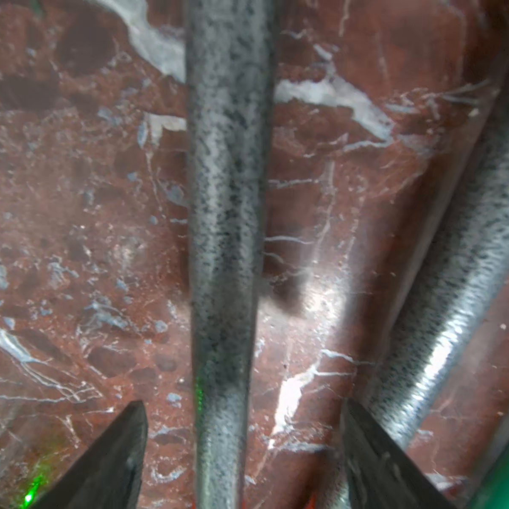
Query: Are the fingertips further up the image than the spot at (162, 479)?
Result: yes
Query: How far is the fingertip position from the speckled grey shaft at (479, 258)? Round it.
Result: 3 in
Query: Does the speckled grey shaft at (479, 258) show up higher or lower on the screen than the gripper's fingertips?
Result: higher
